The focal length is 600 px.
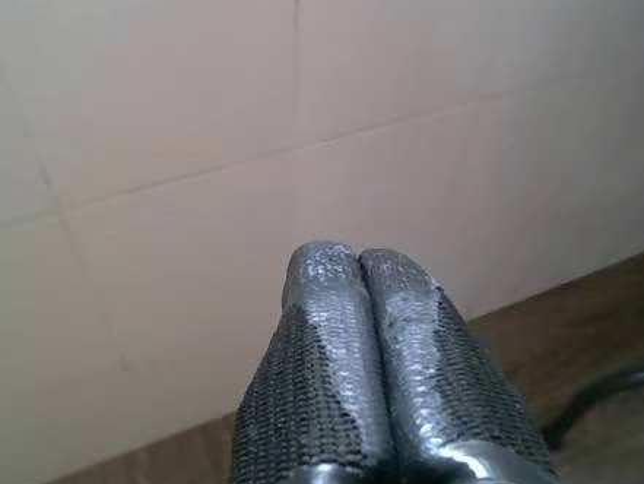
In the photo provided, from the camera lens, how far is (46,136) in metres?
0.39

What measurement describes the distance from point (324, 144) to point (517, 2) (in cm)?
19.3

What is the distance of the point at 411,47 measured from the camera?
0.45 m

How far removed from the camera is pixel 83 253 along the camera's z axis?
0.48m

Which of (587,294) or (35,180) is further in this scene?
(587,294)

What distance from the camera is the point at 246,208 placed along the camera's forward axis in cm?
51.4

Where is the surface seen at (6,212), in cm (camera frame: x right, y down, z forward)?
(-22.9, -2.1, 42.4)

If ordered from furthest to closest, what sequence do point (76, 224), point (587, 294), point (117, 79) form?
point (587, 294)
point (76, 224)
point (117, 79)

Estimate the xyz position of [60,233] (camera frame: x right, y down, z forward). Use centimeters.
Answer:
(-20.4, -0.7, 45.7)

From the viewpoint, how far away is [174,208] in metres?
0.48

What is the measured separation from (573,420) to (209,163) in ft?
2.01

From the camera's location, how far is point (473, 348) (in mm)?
67

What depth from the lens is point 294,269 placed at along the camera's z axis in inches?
3.29

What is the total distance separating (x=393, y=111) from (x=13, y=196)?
0.30 m

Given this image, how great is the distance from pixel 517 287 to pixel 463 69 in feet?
1.57

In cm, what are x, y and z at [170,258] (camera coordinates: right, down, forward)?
(-13.5, 1.4, 52.5)

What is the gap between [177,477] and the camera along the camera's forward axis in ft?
2.39

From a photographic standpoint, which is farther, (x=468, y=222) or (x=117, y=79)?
(x=468, y=222)

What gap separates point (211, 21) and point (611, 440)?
762 millimetres

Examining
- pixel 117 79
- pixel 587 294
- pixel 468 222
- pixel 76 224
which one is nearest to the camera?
pixel 117 79

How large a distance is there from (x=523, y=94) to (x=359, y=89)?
18.3cm

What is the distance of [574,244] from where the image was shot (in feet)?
2.79
